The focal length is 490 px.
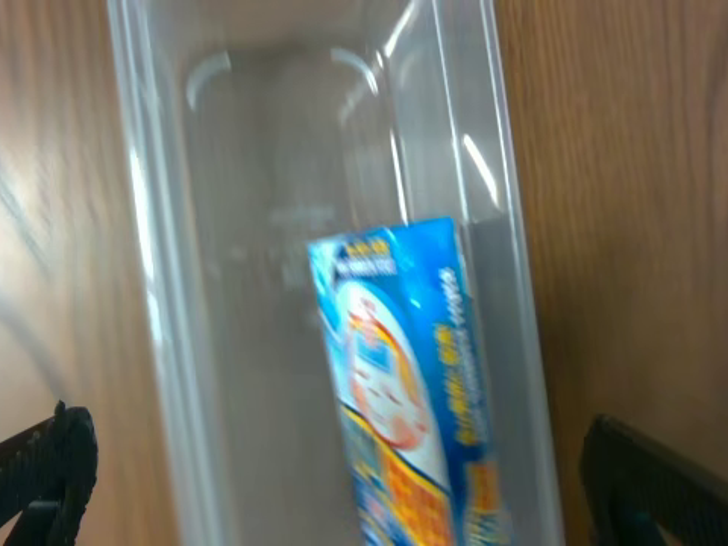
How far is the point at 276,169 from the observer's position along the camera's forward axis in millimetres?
256

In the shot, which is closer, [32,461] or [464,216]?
[32,461]

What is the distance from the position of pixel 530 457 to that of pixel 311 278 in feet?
0.553

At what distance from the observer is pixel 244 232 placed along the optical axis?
0.253 m

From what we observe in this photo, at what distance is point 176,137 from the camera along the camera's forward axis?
24.4cm

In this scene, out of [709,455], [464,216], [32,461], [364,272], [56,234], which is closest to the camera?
[32,461]

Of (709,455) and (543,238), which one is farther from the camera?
(709,455)

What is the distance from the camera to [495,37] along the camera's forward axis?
0.940 feet

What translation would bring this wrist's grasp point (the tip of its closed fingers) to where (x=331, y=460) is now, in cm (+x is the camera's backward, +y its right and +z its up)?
(-17.1, -1.2, -6.7)

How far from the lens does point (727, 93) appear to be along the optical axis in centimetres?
32.8

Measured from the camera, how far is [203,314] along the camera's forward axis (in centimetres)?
24.9

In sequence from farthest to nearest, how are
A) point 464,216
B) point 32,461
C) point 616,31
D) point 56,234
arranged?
point 616,31
point 464,216
point 56,234
point 32,461

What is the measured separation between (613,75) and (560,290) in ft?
0.446

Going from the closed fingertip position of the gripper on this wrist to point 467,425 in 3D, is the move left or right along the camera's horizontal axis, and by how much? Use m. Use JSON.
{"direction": "right", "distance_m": 0.039}

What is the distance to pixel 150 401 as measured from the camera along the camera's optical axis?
24.3 centimetres

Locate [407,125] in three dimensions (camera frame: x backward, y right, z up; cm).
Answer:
(-27.4, 2.4, 8.2)

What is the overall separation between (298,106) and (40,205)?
137mm

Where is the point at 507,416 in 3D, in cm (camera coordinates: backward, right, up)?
(-29.2, 8.3, -8.4)

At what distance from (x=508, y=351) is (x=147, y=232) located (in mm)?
210

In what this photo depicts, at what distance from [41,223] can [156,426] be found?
116 mm

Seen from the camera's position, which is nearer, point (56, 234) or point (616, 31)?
point (56, 234)

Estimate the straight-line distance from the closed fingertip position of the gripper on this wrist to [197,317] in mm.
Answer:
173

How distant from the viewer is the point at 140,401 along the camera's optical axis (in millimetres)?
242

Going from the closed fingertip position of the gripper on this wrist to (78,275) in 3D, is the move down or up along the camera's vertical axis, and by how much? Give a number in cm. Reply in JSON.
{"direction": "up", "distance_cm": 3.3}

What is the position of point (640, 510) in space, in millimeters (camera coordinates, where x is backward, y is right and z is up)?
(-82, 45, -38)

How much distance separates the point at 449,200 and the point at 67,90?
0.674ft

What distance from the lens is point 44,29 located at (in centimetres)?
22.8
